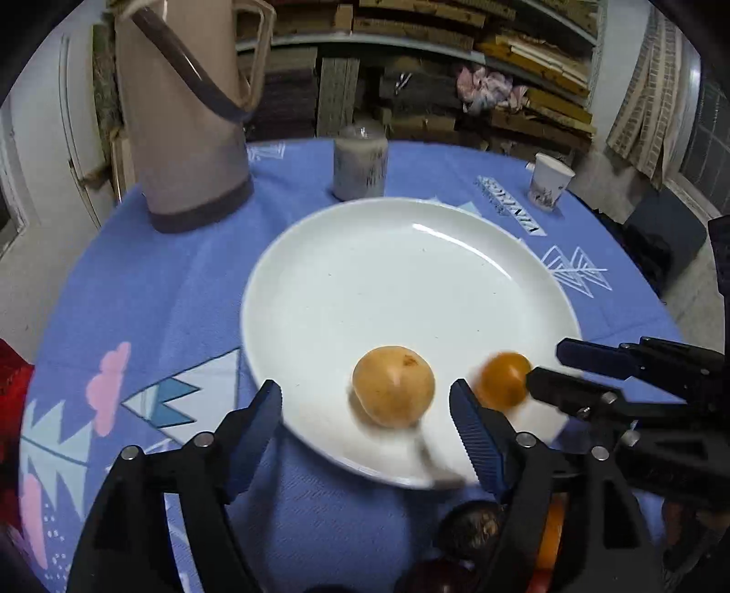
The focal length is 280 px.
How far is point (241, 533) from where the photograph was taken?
0.11m

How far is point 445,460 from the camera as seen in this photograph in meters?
0.14

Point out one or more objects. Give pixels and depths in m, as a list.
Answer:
- beige thermos jug (183, 114): 0.183 m
- white plate (411, 283): 0.237 m
- paper cup (550, 180): 0.342 m
- can (361, 160): 0.278 m
- orange fruit (502, 379): 0.148 m
- tan round fruit (393, 386): 0.134 m

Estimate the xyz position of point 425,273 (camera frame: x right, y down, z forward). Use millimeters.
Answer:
(53, -33, 245)

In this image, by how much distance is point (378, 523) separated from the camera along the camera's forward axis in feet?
0.41

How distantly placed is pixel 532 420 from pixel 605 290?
0.847ft

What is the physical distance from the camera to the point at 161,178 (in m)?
0.23

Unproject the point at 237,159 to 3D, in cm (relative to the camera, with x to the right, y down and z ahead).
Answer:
(-15.5, -18.2, 27.8)

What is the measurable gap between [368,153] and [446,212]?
0.11 meters

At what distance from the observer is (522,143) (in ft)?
3.49

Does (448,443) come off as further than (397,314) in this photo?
No

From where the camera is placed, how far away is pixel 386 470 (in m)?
0.12

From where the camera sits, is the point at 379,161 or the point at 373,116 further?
the point at 373,116

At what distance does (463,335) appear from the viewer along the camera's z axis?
205 millimetres

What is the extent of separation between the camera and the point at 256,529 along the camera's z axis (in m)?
0.12

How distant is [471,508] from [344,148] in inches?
13.31

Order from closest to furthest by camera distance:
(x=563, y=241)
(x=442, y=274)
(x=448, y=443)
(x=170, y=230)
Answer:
(x=448, y=443), (x=442, y=274), (x=170, y=230), (x=563, y=241)

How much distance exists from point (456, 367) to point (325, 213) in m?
0.17
